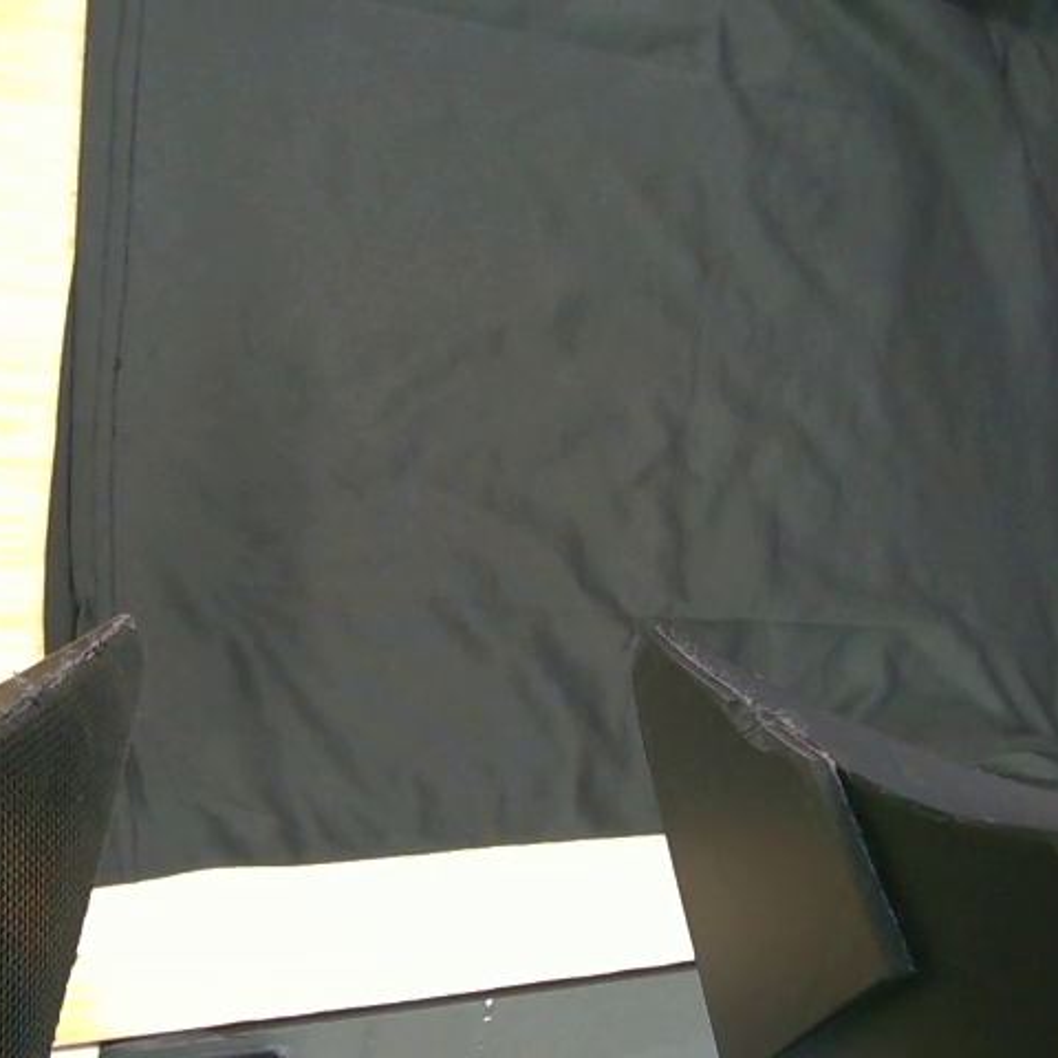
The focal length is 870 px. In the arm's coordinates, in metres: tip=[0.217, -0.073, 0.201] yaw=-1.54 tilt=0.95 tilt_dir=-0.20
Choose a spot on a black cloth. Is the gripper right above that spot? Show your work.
Black cloth: pixel (523, 331)
Where the gripper would land: (246, 601)
Gap right in the image ≈ 0.116 m
Gap up in the image ≈ 0.112 m
Image right, in the arm's axes = (cos(yaw), sin(yaw)) = (cos(-1.54), sin(-1.54)) = (0.031, -1.000)
Image up, in the arm's axes = (-sin(yaw), cos(yaw)) = (1.000, 0.031)
Move = gap right × image right + gap up × image up = 0.116 × (0.031, -1.000) + 0.112 × (1.000, 0.031) = (0.116, -0.113) m
Target = tip + move = (0.217, -0.073) + (0.116, -0.113) = (0.333, -0.186) m
Length of the move = √(0.116² + (-0.113)²) = 0.162 m
Lined up (within 0.02 m)? 0.162 ≥ 0.02, so no
